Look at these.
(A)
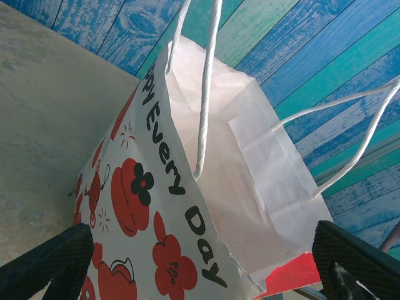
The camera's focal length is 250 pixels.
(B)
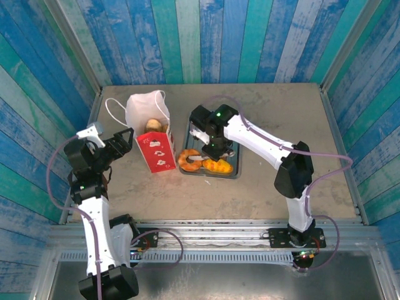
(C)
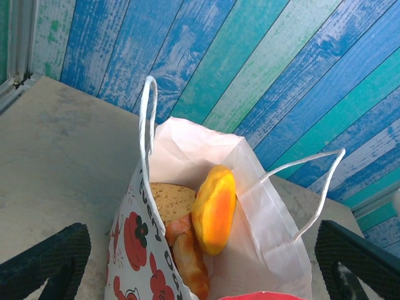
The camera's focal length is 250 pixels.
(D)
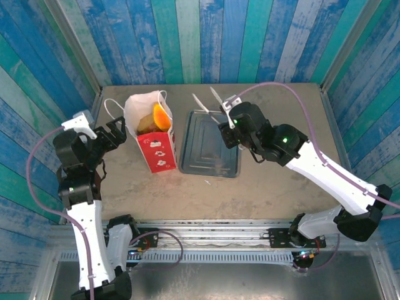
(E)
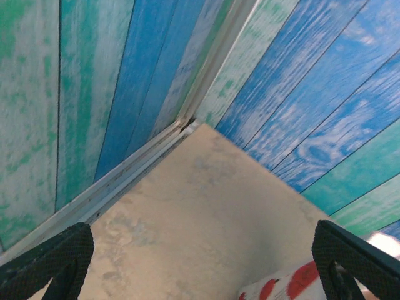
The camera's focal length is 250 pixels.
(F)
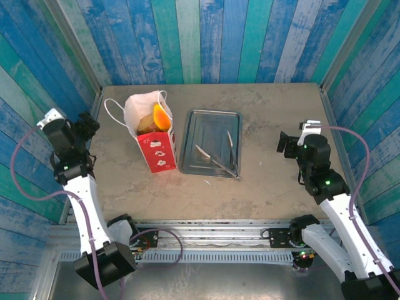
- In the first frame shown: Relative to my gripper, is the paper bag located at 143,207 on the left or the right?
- Left
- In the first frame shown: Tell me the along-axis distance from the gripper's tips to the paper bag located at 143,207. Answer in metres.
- 0.060 m
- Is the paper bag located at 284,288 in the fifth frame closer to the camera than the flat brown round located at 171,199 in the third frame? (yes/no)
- Yes
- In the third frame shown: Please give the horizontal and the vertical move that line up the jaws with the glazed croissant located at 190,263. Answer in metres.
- Left by 0.014 m, down by 0.190 m
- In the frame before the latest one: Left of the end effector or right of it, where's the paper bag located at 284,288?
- Right
